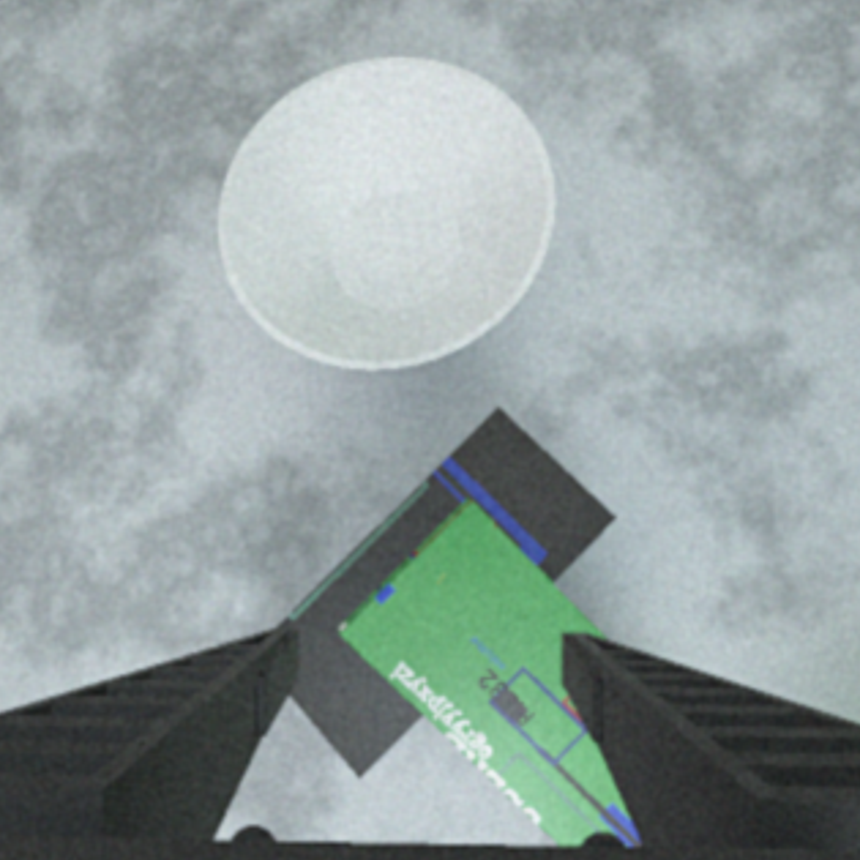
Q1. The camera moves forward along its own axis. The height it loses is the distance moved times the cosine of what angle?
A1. 13°.

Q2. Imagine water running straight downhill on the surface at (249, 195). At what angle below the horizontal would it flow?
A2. 46°.

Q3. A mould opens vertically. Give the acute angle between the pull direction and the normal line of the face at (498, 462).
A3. 0°.

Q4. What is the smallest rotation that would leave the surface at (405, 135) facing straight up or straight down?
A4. 44°.

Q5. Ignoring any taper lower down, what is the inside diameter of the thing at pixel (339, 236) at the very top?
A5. 12.5 centimeters.

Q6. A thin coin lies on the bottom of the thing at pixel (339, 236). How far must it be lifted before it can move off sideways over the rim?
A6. 3.4 centimeters.

